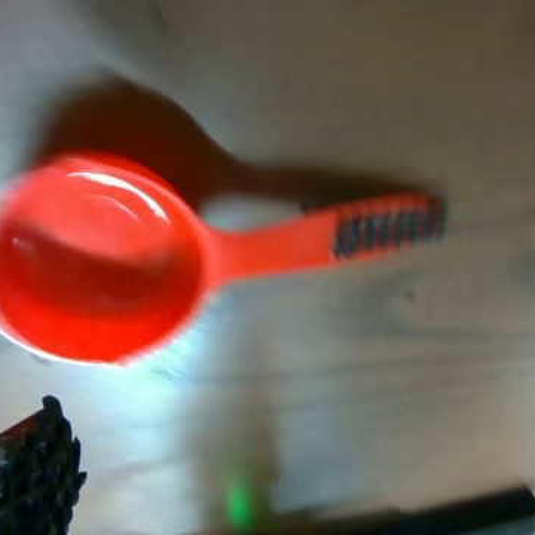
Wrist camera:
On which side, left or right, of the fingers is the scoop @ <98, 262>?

Left

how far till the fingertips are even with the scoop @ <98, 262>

8 cm

